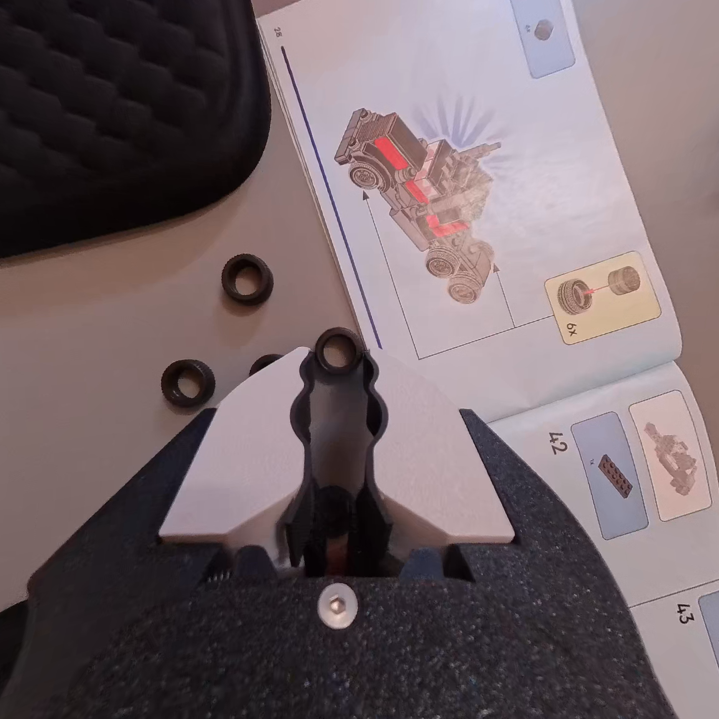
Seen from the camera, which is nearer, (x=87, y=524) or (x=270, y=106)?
(x=87, y=524)

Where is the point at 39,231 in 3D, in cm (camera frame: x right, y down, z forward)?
(-13.1, -5.2, 13.4)

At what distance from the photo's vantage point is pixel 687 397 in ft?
0.51

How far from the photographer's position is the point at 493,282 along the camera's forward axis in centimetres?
15.2

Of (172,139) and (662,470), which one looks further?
(662,470)

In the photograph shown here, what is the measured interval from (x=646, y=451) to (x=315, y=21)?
23.5 centimetres

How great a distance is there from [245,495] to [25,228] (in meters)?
0.15

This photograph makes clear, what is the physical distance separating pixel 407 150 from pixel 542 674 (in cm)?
17.0

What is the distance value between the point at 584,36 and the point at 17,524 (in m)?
0.33

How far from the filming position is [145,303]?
14.7 cm

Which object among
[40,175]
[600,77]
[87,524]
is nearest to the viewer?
[87,524]

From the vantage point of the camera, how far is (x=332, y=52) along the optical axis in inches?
5.89

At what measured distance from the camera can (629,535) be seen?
0.15 m

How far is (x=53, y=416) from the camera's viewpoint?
14.6 cm

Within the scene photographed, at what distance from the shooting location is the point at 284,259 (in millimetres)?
149

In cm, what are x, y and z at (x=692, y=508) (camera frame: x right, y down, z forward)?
(14.8, 6.7, 15.5)

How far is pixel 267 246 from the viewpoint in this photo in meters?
0.15
